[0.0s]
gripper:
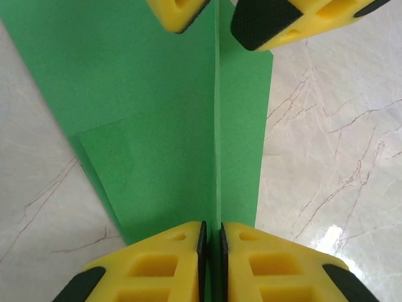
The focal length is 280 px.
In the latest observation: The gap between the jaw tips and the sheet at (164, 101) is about 2.2 inches.
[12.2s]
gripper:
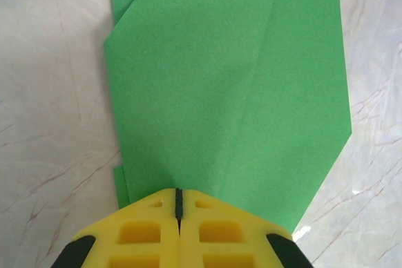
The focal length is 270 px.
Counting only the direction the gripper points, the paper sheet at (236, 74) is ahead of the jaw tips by 1.1 inches.
